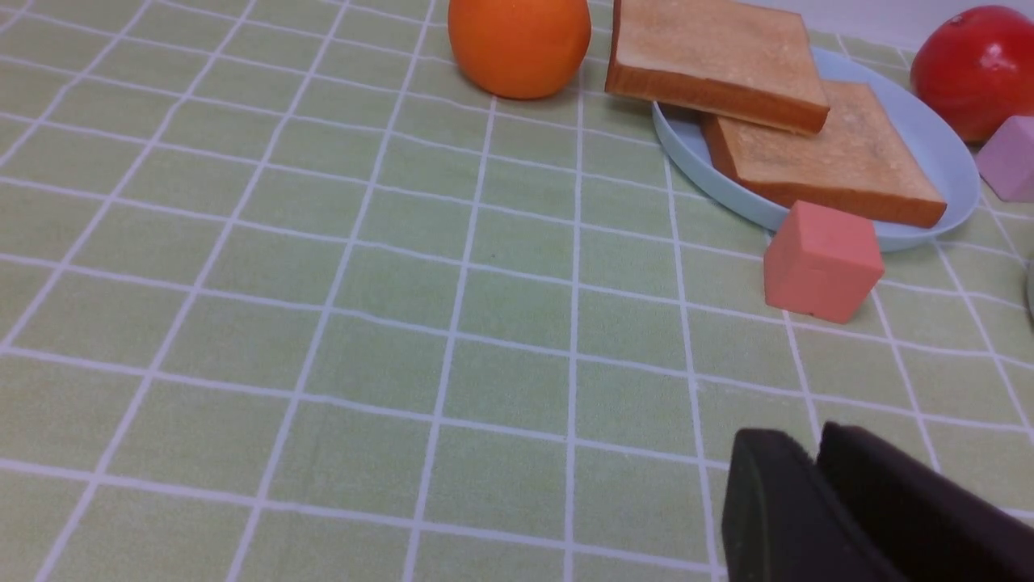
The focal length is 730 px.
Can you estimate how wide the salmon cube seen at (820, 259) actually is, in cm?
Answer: Approx. 4.9 centimeters.
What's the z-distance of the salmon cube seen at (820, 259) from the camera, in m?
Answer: Approx. 0.303 meters.
